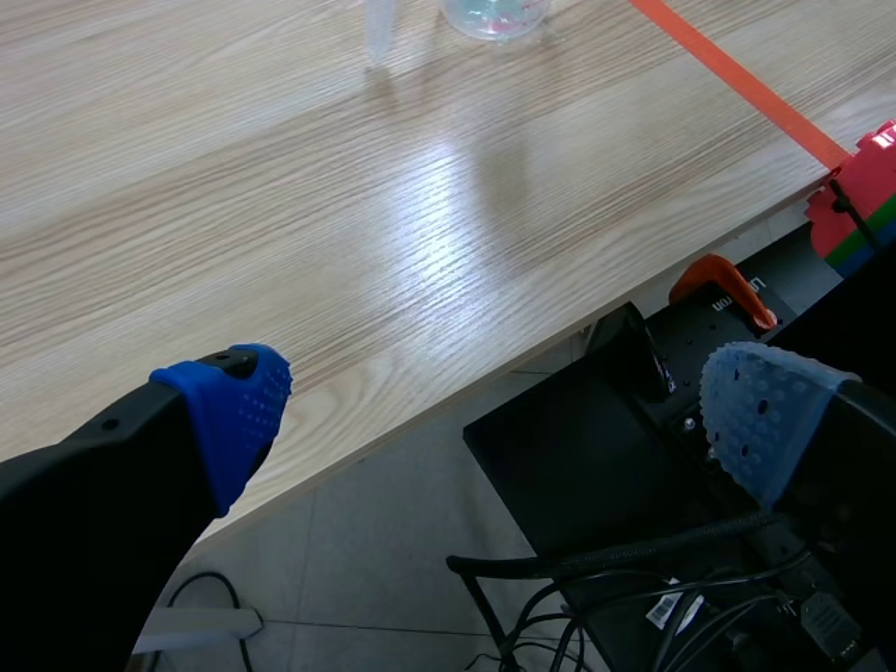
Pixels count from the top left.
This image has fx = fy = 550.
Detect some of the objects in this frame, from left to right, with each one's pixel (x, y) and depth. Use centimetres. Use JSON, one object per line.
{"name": "orange tape strip", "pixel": [734, 74], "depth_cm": 35.2}
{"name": "red plastic part", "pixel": [868, 177], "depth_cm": 29.7}

